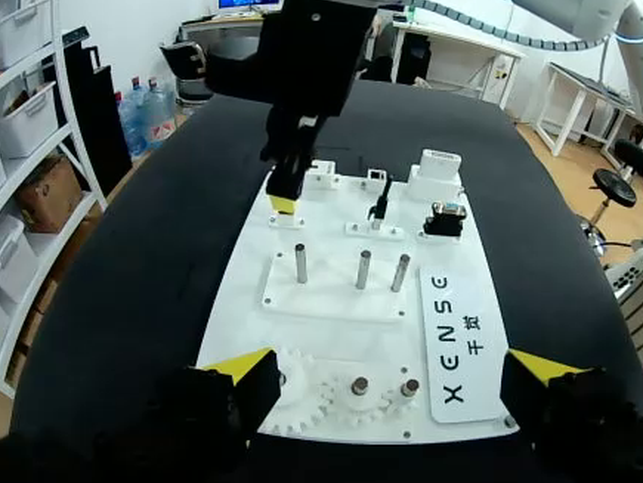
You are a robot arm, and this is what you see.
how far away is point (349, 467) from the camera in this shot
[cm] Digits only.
16.7
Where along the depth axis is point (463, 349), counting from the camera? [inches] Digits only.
8.6
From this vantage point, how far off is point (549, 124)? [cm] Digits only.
225.9
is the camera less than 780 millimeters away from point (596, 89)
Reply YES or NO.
NO
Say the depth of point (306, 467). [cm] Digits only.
16.8
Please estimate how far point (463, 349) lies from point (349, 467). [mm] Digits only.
129
